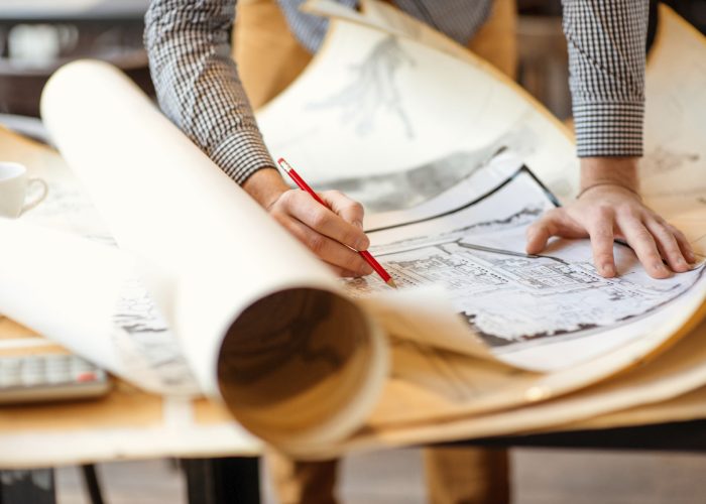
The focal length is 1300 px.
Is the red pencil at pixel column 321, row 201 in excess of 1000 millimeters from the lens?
yes
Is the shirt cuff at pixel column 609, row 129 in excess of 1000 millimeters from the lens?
yes
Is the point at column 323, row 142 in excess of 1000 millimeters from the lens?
yes
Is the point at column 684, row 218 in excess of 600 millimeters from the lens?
yes
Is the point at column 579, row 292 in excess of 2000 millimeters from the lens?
no
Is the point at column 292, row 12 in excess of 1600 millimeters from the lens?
yes
